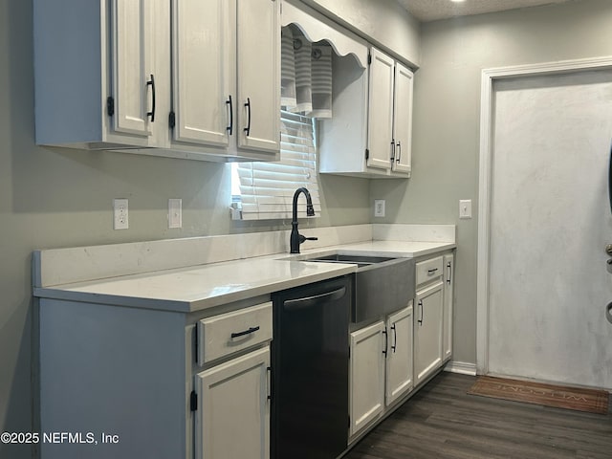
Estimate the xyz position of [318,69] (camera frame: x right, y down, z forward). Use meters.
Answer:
(0.07, -0.92, 3.40)

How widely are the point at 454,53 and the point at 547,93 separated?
663 millimetres

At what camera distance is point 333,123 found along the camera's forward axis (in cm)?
359

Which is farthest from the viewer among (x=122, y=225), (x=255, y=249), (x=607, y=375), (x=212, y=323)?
(x=607, y=375)

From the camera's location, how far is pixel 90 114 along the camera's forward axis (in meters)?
1.77

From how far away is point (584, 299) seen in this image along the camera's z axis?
3.73m

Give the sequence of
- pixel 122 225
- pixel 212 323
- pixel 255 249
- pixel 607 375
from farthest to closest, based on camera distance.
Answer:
1. pixel 607 375
2. pixel 255 249
3. pixel 122 225
4. pixel 212 323

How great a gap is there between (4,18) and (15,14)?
0.15 feet

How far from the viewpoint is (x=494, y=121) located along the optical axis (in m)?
3.96

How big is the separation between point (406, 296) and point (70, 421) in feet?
6.03

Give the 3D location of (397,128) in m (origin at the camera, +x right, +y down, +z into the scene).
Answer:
(0.59, -0.65, 3.86)

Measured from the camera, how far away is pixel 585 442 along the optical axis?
2887mm

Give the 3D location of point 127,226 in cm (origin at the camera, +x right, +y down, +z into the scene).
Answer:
(-67, -1, 224)

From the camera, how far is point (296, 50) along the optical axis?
10.3 feet

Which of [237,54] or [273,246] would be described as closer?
[237,54]

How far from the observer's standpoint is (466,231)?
4.00 meters

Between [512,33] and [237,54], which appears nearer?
[237,54]

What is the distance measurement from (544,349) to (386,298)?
1578 mm

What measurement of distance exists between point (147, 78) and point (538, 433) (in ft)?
8.23

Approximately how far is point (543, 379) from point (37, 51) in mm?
3456

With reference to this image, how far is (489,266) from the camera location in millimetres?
3980

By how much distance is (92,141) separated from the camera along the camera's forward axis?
1774 mm

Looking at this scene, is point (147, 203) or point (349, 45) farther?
point (349, 45)
